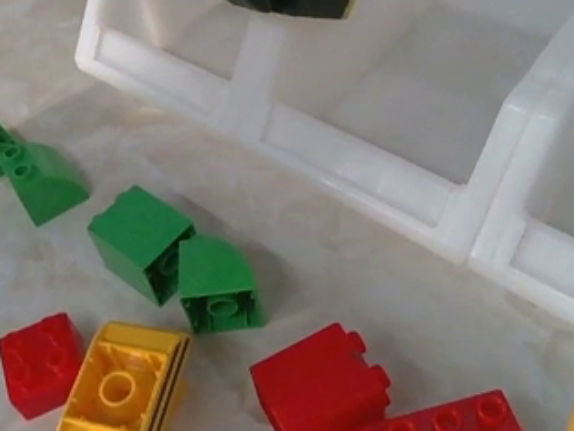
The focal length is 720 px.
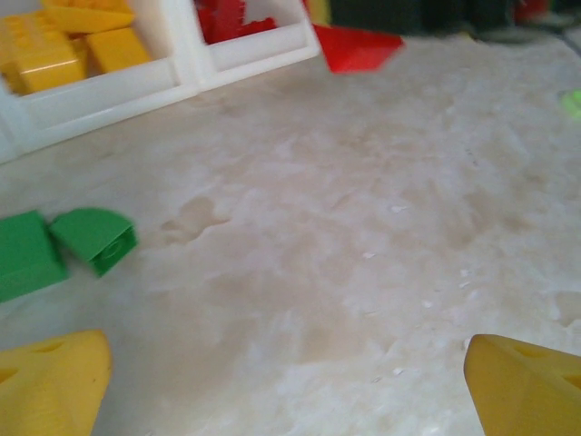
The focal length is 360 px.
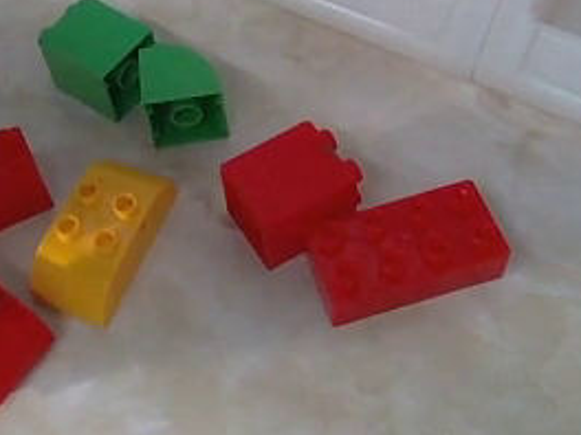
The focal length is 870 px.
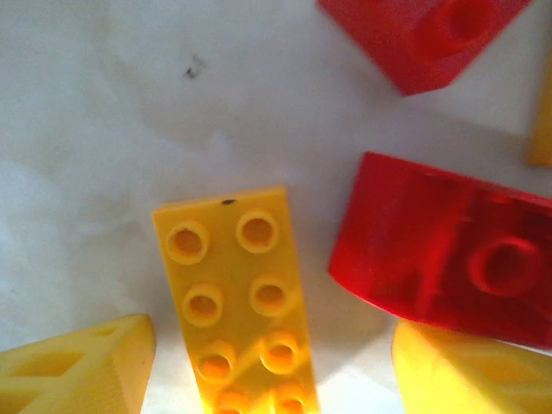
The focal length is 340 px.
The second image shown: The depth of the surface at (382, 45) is 6in.
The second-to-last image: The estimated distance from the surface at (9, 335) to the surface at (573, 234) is 8in.
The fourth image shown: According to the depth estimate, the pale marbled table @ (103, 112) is 3in from the camera.
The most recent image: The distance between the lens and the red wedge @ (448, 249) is 3in.
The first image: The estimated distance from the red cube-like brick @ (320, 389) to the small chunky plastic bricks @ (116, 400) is 3in.
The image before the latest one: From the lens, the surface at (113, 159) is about 14in away.
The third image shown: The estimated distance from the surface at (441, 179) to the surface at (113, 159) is 5in.
